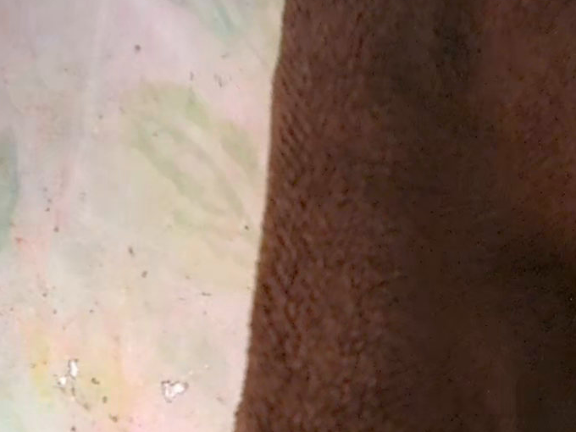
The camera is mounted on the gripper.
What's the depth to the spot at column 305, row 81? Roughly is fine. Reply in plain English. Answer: Estimated at 10 cm.
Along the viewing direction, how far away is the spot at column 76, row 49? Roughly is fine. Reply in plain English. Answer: Looks like 15 cm.
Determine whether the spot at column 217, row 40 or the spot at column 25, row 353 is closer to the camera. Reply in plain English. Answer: The spot at column 217, row 40, I think.
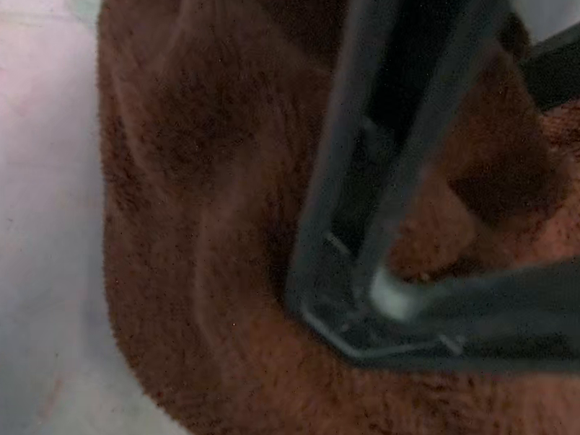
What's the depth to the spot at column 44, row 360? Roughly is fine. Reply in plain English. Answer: Estimated at 11 cm.
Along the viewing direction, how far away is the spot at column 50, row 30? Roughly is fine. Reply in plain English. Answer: Looks like 13 cm.
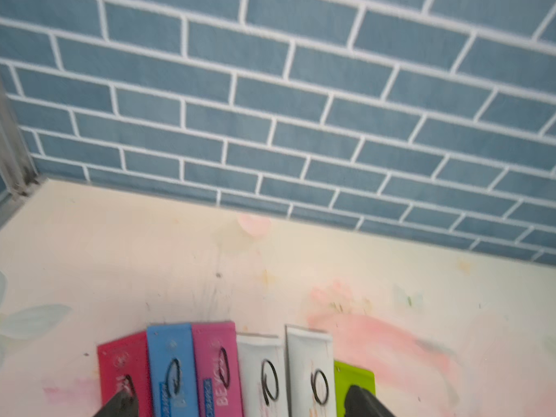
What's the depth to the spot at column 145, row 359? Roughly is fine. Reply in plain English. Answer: Estimated at 22 cm.
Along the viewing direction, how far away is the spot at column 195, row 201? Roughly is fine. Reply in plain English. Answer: Looks like 41 cm.
